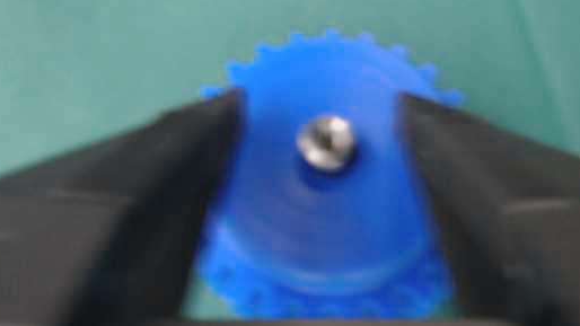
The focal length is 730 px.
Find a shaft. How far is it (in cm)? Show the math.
Position in the image: (326, 141)
Opposite edges: (297, 143), (354, 143)
Apparent size = 354 - 297 = 57 px
True size ~ 1.3 cm
Distance = focal length * true size / apparent size = 730 * 1.3 / 57 = 16.6 cm
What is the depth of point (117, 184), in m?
0.100
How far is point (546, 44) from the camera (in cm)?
22.9
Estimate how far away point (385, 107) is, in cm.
17.2
